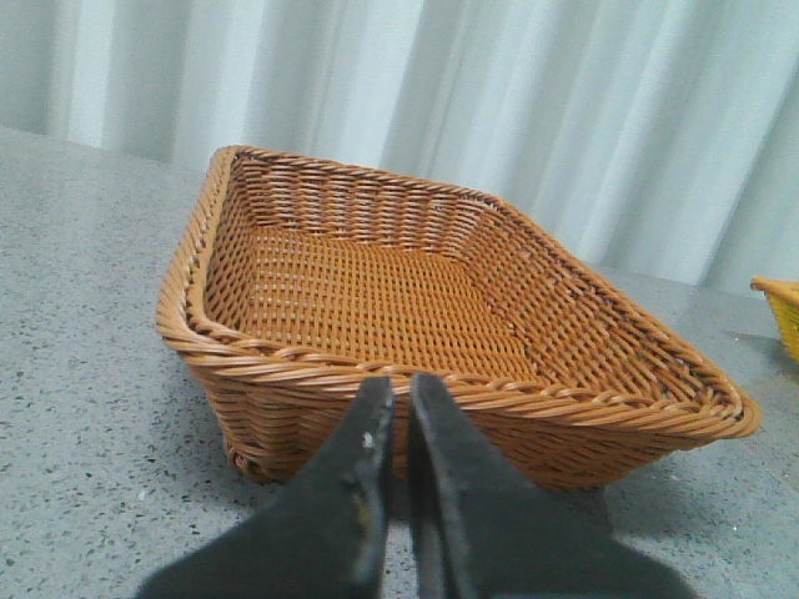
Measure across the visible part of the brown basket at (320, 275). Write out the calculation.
Real size ≈ 23.4 cm
Opposite edges: (159, 296), (753, 402)
Size in the image = √((753 − 159)² + (402 − 296)²) = 603 px
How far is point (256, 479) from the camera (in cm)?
23.3
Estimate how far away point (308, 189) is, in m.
0.483
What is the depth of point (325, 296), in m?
0.377
